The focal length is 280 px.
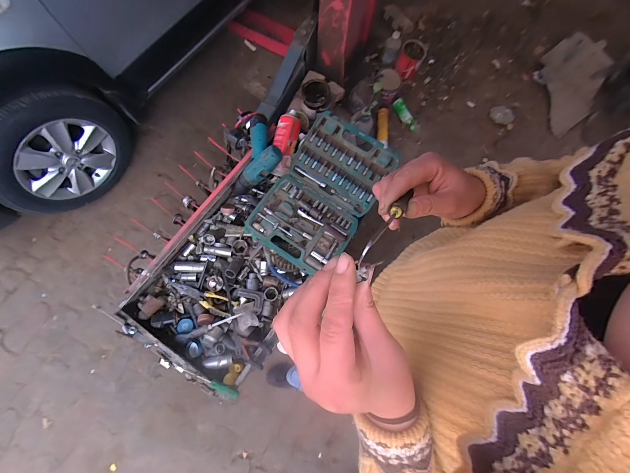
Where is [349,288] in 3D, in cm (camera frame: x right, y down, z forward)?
(2.2, 3.2, 17.2)

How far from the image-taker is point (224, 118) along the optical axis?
1.653 metres

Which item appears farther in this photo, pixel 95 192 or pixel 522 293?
pixel 95 192

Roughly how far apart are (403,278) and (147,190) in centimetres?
151.4

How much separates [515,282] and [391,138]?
1636 mm

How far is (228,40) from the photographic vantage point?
1612mm

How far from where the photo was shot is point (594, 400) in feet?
0.452

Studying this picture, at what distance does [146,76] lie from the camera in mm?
1295

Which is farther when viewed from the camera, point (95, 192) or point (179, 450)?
point (95, 192)

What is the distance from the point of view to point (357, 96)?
59.95 inches

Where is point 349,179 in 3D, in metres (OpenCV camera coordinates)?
(0.091, -0.151, 0.733)

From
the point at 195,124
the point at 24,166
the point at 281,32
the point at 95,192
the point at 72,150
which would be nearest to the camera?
the point at 24,166

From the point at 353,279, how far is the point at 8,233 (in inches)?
77.86

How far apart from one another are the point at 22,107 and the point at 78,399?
3.915 feet

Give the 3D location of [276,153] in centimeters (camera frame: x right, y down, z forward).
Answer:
(-9.7, -20.8, 69.3)

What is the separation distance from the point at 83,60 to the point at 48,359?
1.272 m

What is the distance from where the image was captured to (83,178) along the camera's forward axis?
1.307 m

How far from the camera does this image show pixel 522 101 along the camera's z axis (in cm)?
187.9

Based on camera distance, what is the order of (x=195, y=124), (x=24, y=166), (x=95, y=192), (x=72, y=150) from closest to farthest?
1. (x=24, y=166)
2. (x=72, y=150)
3. (x=95, y=192)
4. (x=195, y=124)

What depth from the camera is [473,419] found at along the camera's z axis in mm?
196

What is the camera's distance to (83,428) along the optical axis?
1201 millimetres

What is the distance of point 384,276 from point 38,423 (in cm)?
166.4
